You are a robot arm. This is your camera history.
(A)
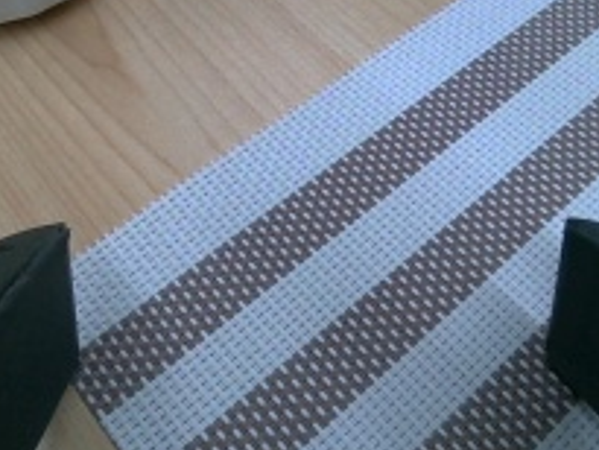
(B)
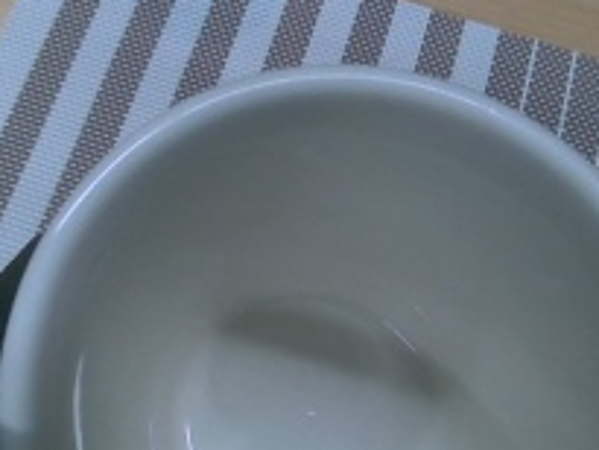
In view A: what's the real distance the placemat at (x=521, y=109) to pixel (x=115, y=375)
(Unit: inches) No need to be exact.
4 inches
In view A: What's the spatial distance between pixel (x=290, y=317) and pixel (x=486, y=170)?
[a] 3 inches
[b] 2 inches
b
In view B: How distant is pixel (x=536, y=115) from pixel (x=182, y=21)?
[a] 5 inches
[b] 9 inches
a
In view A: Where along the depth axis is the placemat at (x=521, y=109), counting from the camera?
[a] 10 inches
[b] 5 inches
b
